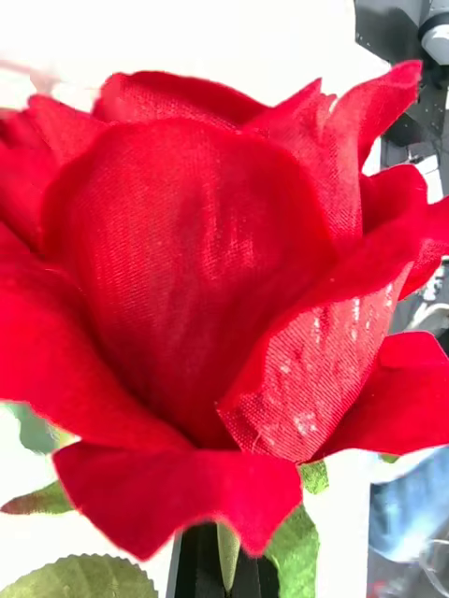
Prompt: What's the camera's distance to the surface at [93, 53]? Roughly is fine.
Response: 21 cm

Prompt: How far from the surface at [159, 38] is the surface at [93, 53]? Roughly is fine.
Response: 5 cm

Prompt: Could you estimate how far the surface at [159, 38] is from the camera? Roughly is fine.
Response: 23 cm

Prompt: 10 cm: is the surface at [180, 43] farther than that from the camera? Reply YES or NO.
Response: YES

